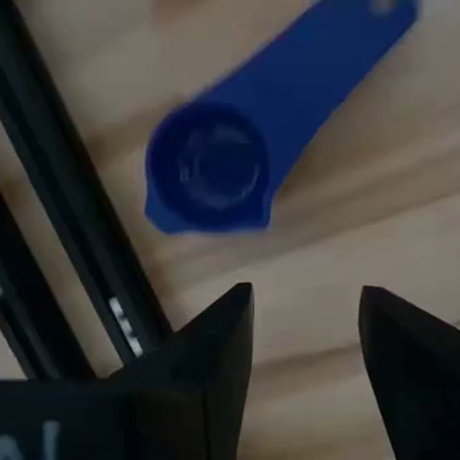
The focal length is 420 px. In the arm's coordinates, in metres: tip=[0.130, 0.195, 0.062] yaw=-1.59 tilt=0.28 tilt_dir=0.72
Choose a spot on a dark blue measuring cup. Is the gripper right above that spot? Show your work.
Dark blue measuring cup: pixel (228, 142)
Going straight down, the gripper lands at: (331, 252)
Gap right in the image ≈ -0.042 m
Gap up in the image ≈ 0.048 m
Image right, in the arm's axes = (cos(yaw), sin(yaw)) = (cos(-1.59), sin(-1.59)) = (-0.019, -1.000)
Image up, in the arm's axes = (-sin(yaw), cos(yaw)) = (1.000, -0.019)
Move = gap right × image right + gap up × image up = -0.042 × (-0.019, -1.000) + 0.048 × (1.000, -0.019) = (0.049, 0.041) m
Target = tip + move = (0.130, 0.195) + (0.049, 0.041) = (0.179, 0.236) m
Distance to move = √(0.049² + 0.041²) = 0.064 m
Lined up (within 0.02 m)? 0.064 ≥ 0.02, so no
